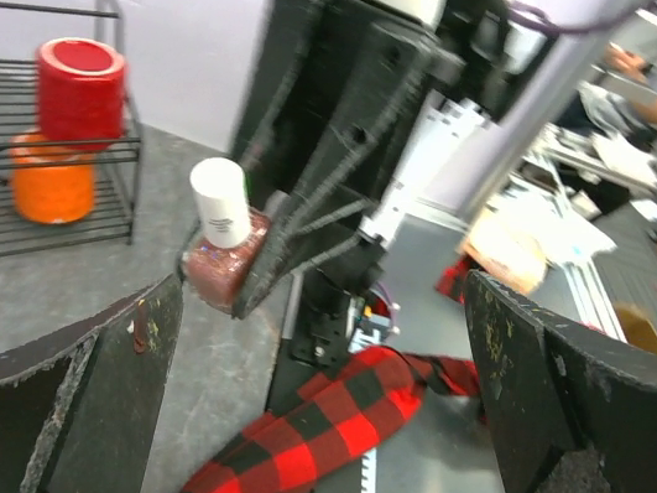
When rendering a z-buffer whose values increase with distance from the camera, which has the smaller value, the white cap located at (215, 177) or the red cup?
the white cap
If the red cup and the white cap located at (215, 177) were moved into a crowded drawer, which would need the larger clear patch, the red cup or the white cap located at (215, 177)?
the red cup
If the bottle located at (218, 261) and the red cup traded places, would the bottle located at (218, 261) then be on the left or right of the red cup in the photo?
left
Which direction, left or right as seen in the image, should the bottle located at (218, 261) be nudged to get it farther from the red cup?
right
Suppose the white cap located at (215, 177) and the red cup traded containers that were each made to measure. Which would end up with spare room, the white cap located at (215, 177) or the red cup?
the white cap
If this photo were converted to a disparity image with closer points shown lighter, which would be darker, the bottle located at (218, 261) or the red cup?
the red cup
